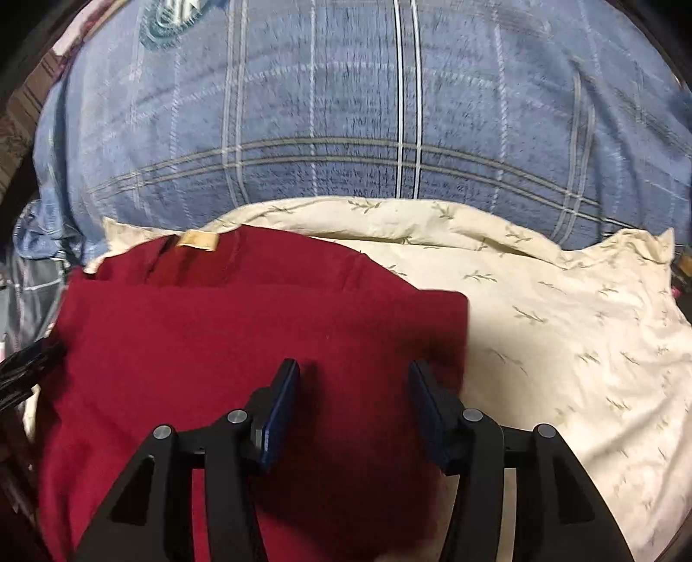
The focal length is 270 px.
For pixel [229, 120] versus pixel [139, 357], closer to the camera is pixel [139, 357].
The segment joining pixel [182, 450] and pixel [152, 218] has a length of 30.1 cm.
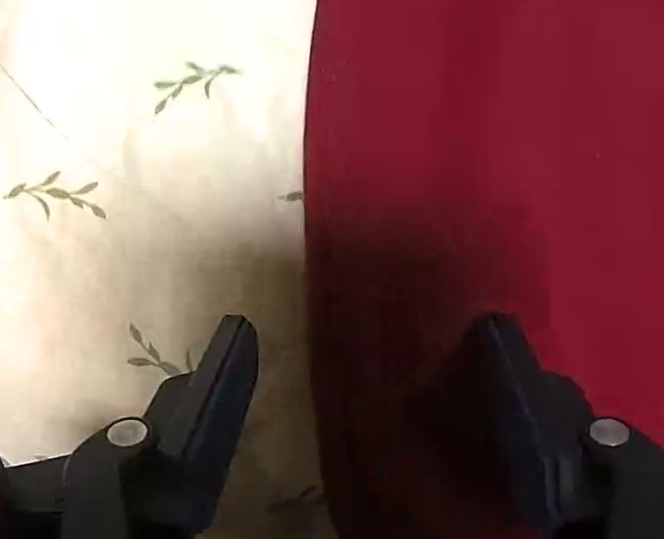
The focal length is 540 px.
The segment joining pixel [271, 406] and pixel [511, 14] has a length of 13.7 cm.
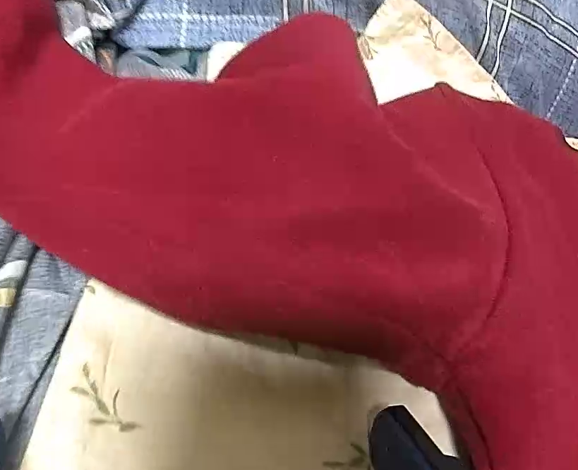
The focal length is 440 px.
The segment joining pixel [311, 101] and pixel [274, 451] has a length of 9.5 cm.
